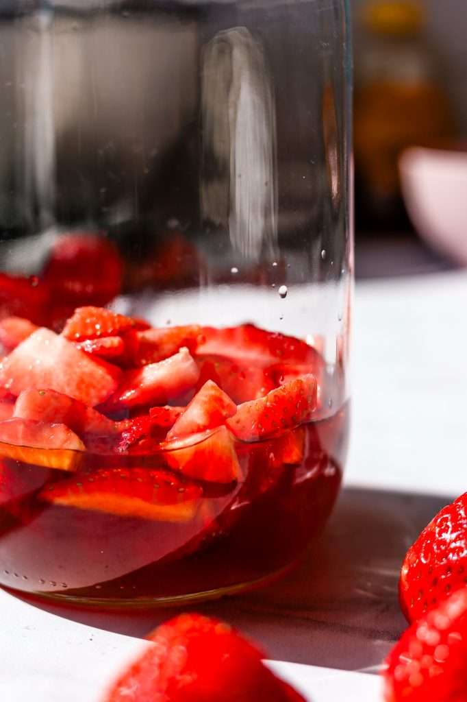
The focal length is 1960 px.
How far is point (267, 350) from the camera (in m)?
0.52
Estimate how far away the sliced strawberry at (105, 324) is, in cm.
51.3
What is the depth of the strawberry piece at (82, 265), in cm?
59.1
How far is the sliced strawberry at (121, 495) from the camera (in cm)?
46.6
